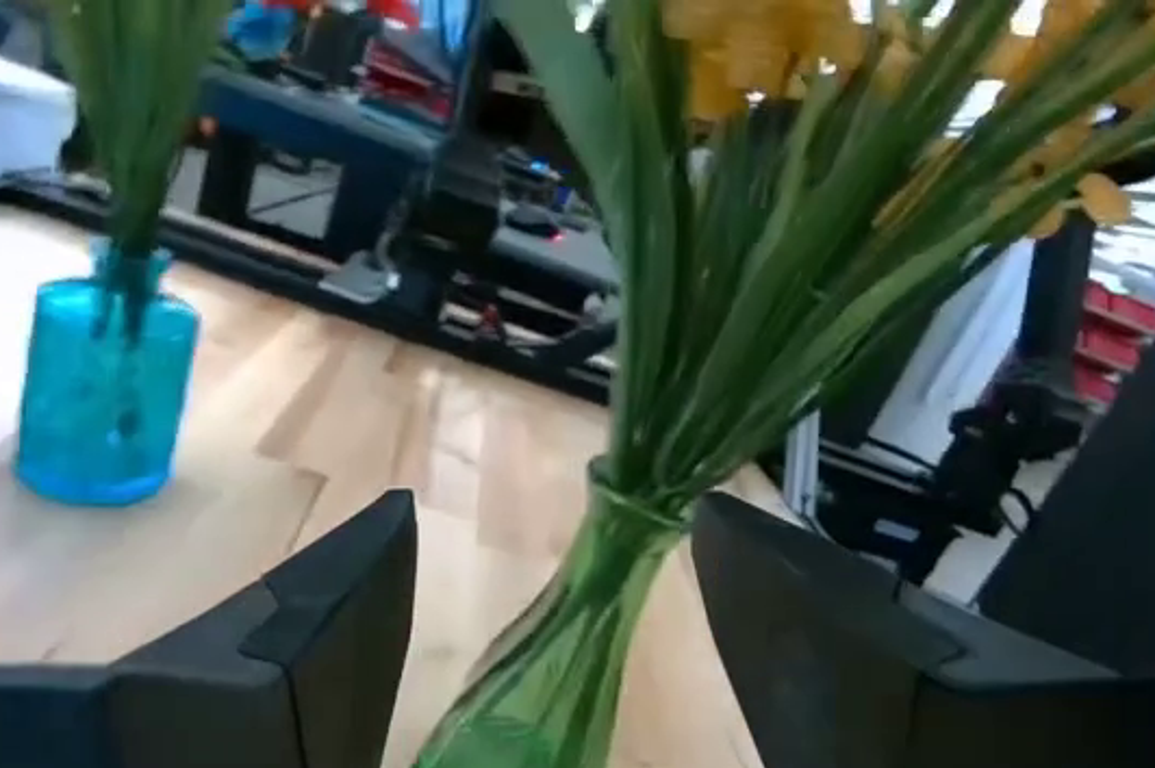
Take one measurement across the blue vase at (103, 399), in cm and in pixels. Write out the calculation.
Real span ≈ 9.1 cm
Endpoints: (88, 504), (120, 294)
Span in the image = sqrt((120 - 88)^2 + (504 - 294)^2) = 212 px
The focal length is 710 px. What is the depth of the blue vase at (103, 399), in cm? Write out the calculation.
Depth = focal length * real span / span in the image = 710 * 9.1 / 212 = 30.5 cm
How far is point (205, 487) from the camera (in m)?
0.341
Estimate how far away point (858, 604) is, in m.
0.069
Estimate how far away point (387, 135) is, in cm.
90.7
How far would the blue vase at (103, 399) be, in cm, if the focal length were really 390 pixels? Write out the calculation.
Depth = focal length * real span / span in the image = 390 * 9.1 / 212 = 16.7 cm
